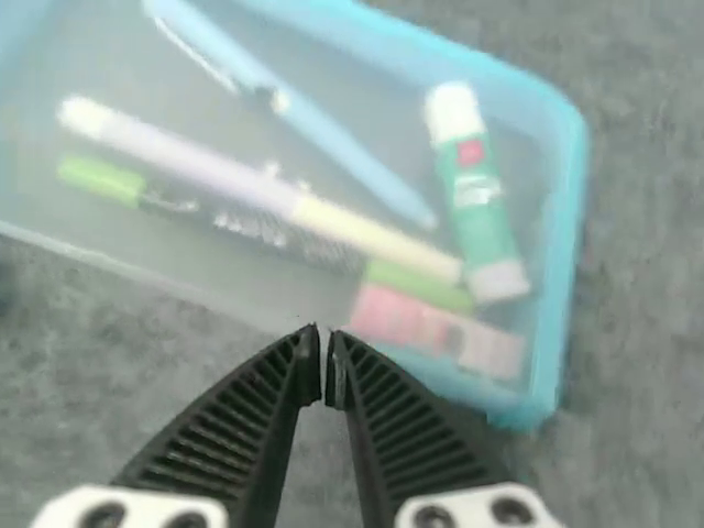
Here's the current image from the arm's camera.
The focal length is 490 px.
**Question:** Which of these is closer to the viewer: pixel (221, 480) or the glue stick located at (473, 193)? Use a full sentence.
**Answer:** Of the two, pixel (221, 480) and the glue stick located at (473, 193), the one nearest the camera is pixel (221, 480).

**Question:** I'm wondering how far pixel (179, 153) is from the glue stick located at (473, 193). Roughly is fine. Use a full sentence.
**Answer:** Pixel (179, 153) lies at a distance from the glue stick located at (473, 193) of about 11 centimeters.

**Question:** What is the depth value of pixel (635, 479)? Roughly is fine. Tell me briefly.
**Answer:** Pixel (635, 479) appears at a camera distance of 18 centimeters.

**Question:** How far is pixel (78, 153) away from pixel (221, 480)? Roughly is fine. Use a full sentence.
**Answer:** Measured point to point, pixel (78, 153) and pixel (221, 480) are 13 centimeters apart.

